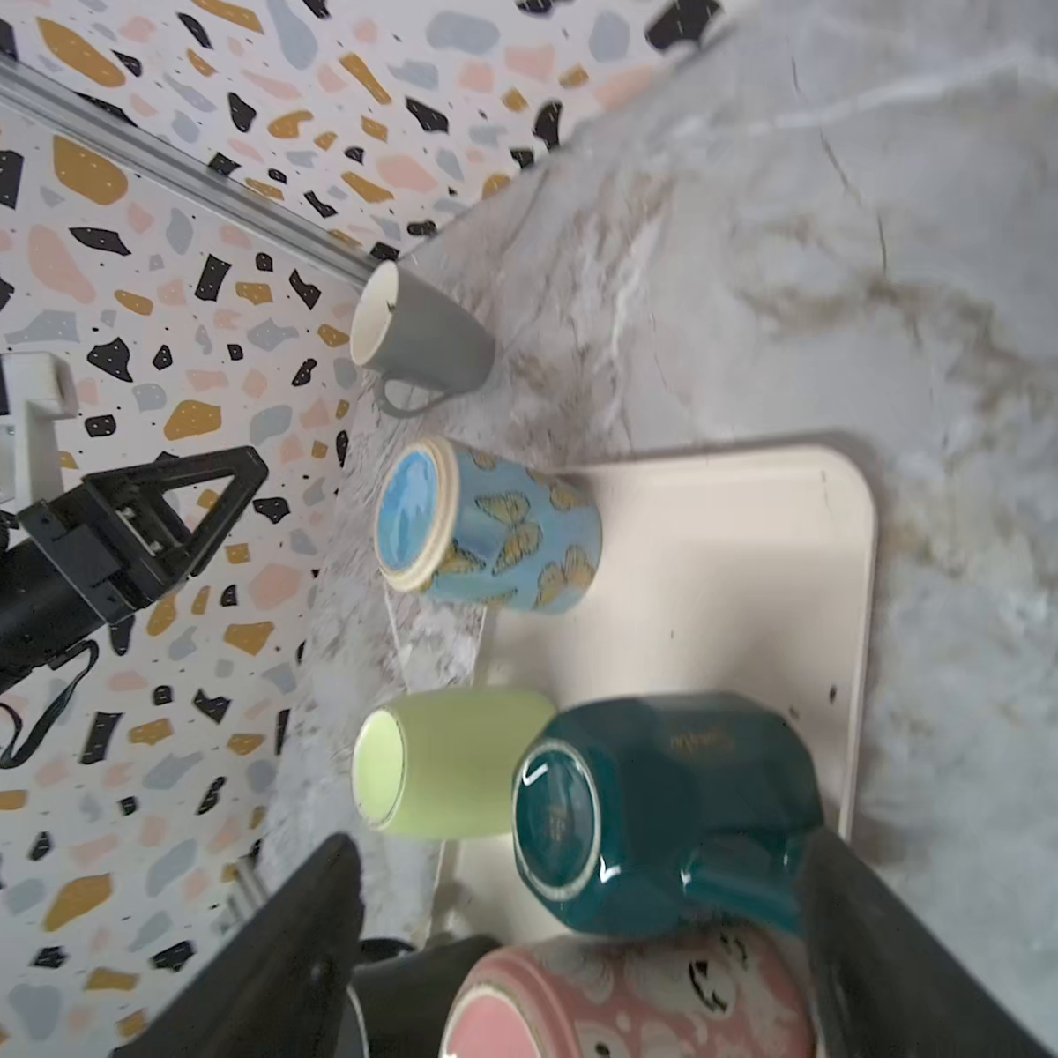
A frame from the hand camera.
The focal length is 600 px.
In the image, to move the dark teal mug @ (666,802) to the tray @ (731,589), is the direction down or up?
Up
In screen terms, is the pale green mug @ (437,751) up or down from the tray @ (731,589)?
Down
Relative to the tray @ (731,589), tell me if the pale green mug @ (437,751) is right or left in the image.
Left
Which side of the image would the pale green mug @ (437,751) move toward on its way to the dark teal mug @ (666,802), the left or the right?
Right
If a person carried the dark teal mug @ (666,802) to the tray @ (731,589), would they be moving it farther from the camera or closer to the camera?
Farther
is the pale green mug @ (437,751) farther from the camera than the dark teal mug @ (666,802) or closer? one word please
Farther
